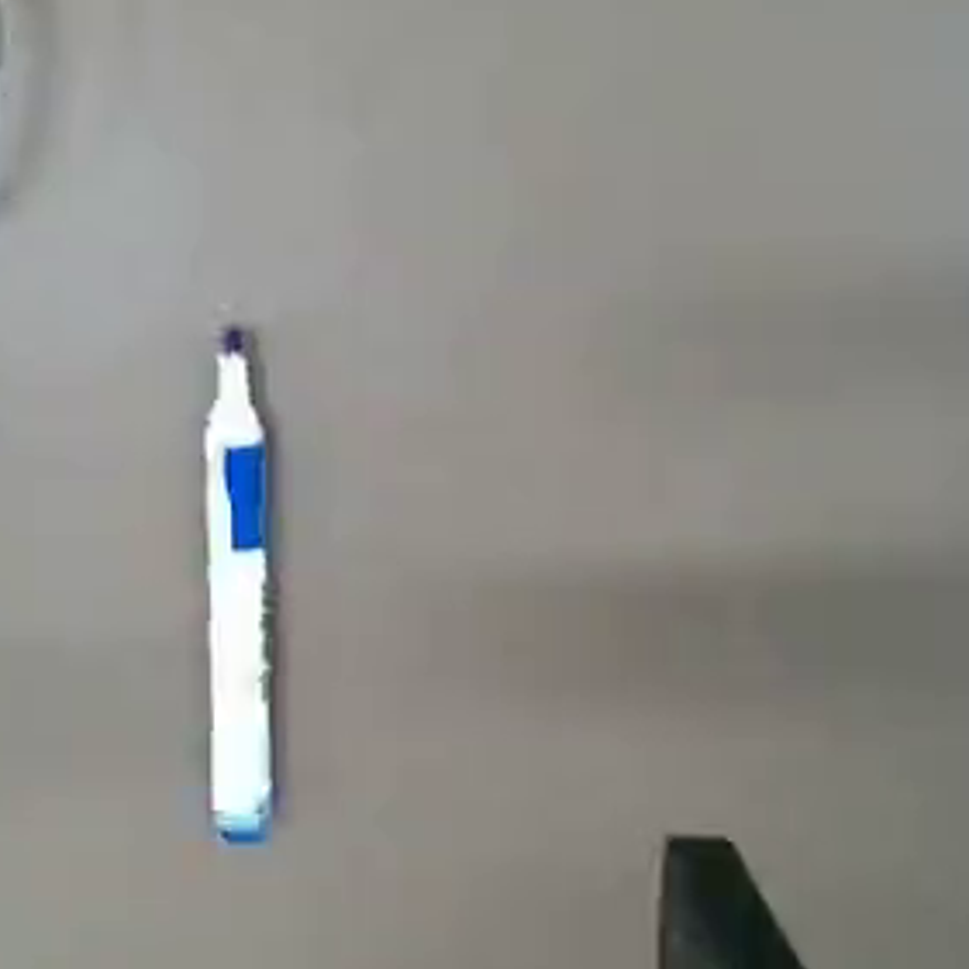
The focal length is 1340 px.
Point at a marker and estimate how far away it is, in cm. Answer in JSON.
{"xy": [243, 643], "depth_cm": 35.6}
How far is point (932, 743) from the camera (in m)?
0.339
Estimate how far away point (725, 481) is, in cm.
33.9
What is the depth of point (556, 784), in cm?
35.4
